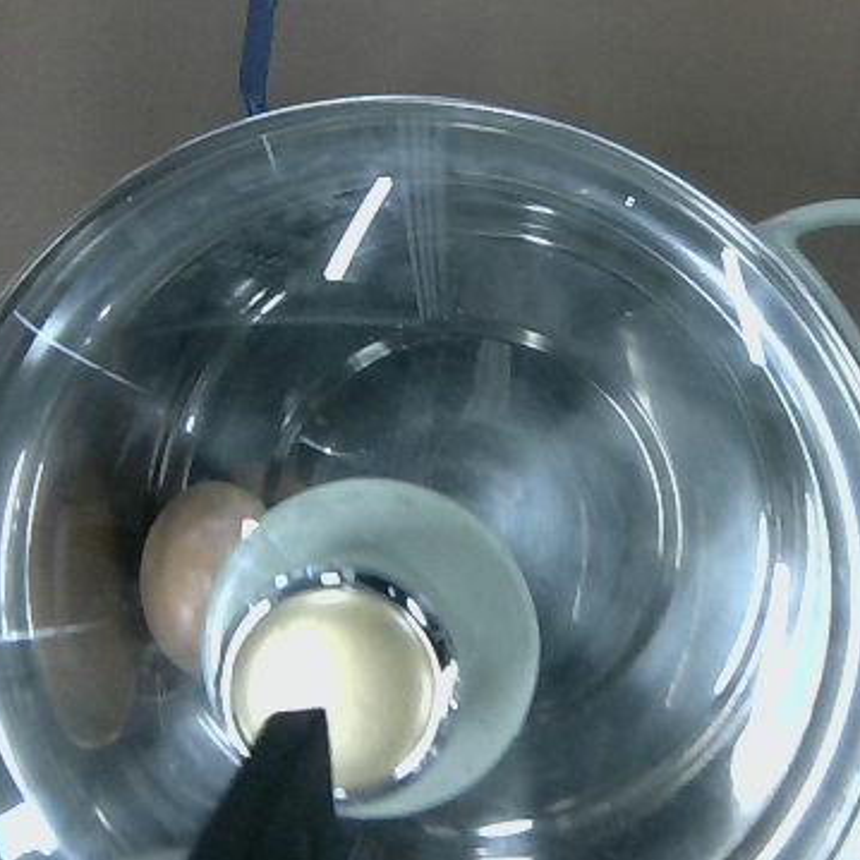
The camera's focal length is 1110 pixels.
[INFO] sideways offset of the knob located at (365, 647) from fingertips: 51mm to the left
[INFO] forward fingertip travel left to the knob located at (365, 647): 38mm
